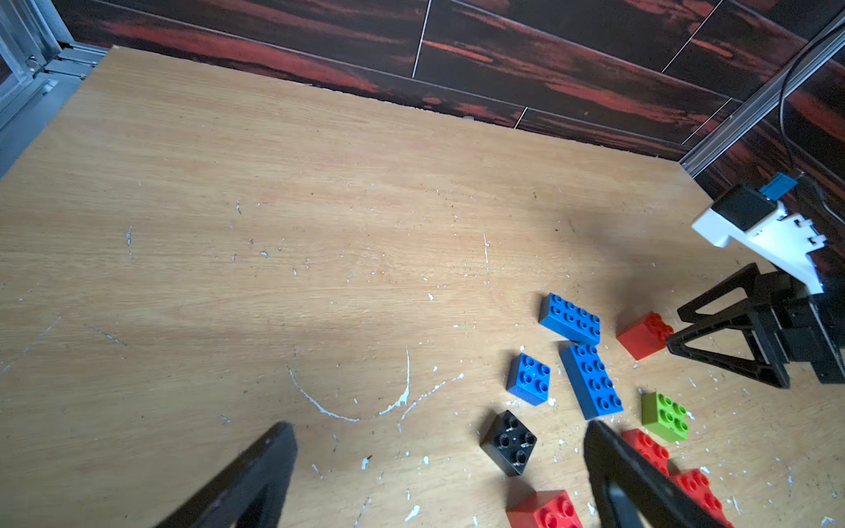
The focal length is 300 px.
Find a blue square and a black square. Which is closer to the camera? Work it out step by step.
Blue square: at (529, 376), depth ≈ 26.4 cm
Black square: at (508, 442), depth ≈ 22.7 cm
Comparison: 22.7 < 26.4
Closer to the camera: black square
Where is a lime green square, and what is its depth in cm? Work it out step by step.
Position in the image: (664, 413)
Opposite edges: (642, 417), (685, 416)
Size in pixels = sqrt((685 - 642)^2 + (417 - 416)^2) = 43 px
True size ≈ 4.2 cm
Distance from the camera = focal length * true size / size in pixels = 300 * 4.2 / 43 = 29.3 cm
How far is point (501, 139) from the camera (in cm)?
53.5
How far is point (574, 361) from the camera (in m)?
0.294
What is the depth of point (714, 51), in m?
0.533
